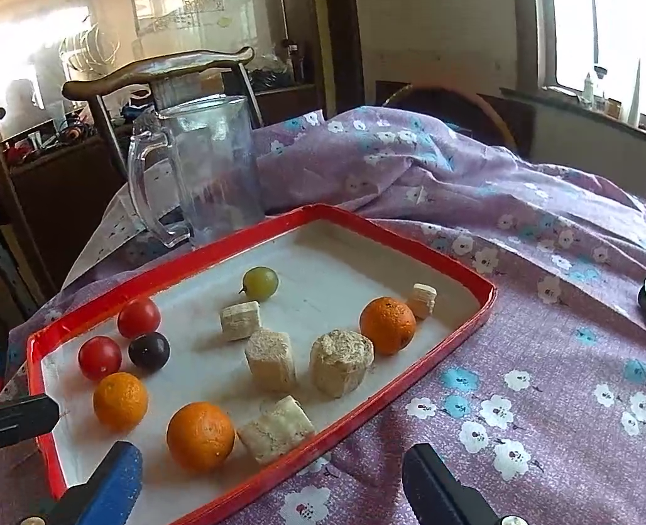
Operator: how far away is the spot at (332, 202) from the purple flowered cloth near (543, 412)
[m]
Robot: approx. 0.301 m
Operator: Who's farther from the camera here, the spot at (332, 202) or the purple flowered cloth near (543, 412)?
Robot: the spot at (332, 202)
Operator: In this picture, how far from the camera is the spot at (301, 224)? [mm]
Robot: approx. 388 mm
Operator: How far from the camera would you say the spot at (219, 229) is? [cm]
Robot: approx. 35.2 cm
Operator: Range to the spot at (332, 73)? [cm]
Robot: approx. 165.5 cm
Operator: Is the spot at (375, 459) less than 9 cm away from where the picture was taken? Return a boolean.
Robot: false
